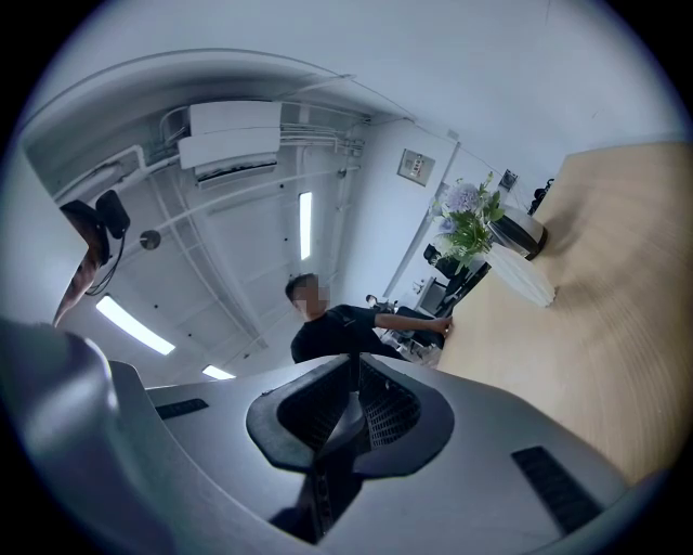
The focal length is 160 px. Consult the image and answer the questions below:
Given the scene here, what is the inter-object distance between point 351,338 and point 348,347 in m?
0.050

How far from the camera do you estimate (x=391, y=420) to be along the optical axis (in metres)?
0.072

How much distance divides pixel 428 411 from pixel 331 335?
842mm

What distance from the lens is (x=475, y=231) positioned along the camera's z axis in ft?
0.896

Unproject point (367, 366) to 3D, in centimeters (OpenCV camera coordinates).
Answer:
(1.0, 5.6, 9.1)

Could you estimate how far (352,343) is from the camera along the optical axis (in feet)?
2.721

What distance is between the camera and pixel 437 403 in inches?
2.07

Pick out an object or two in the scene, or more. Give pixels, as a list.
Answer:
- vase (527,278)

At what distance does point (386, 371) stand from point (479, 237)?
1.092 ft

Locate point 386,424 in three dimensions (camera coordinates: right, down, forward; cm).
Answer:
(2.1, 8.8, 7.5)

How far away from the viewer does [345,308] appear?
0.976 metres

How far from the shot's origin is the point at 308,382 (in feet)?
0.214

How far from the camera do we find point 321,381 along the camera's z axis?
71mm

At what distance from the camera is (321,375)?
7.1 cm

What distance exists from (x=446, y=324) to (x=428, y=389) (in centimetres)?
90.4
